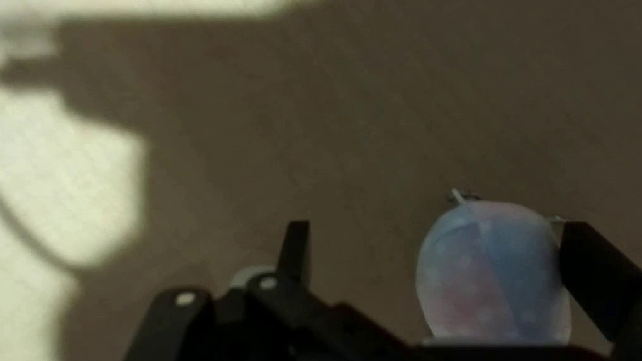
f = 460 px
(1) Camera-wise, point (140, 304) or point (598, 39), which is closer? Format: JSON
Solution: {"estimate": "point (598, 39)"}
(2) What's the camera depth reading for point (366, 229) (cm)? Format: JSON
Solution: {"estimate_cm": 19.3}
(3) i need the depth for point (340, 22)
Answer in cm. Format: JSON
Solution: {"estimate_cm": 18.5}
(4) What is the distance between the camera and point (213, 16) (cm)? Format: JSON
Solution: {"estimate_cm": 19.1}
